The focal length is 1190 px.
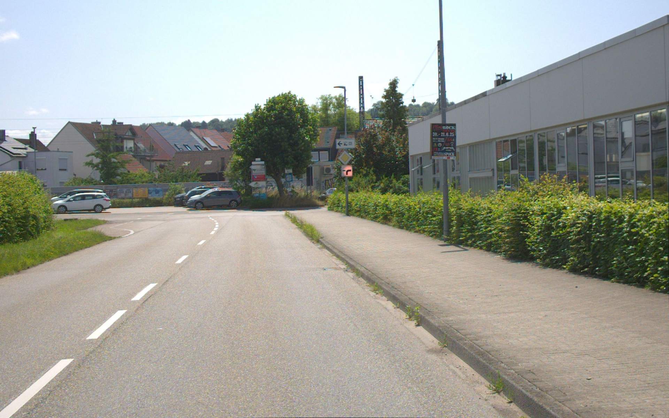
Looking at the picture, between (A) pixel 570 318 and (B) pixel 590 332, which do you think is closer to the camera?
(B) pixel 590 332

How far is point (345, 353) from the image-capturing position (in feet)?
36.5

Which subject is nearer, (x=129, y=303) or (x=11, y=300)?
(x=129, y=303)

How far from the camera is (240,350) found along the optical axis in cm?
1118

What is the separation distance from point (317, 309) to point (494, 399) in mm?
6792

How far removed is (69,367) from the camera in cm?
1030

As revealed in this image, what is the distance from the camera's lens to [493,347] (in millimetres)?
10398

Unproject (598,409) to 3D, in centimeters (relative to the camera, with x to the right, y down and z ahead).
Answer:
(166, 127, 746)

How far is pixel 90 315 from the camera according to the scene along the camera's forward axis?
49.2 feet

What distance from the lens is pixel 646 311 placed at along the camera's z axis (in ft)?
40.0

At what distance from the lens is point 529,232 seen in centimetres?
2090

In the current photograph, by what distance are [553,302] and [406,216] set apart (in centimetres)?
2733

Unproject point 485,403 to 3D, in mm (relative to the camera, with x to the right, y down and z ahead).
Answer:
(1096, 1412, 8518)

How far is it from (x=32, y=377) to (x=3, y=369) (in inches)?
26.0

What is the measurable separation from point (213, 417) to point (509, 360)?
8.84 feet

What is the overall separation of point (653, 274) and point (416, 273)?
549 centimetres

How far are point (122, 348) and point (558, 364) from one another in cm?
436

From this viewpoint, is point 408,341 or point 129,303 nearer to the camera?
point 408,341

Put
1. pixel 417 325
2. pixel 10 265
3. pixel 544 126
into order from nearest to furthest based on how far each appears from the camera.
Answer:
pixel 417 325, pixel 10 265, pixel 544 126

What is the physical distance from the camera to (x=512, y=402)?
8.37 metres

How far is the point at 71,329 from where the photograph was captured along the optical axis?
13371mm

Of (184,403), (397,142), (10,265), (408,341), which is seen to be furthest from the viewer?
(397,142)

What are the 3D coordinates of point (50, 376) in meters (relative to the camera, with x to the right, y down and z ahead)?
(-2.31, 1.40, 9.79)
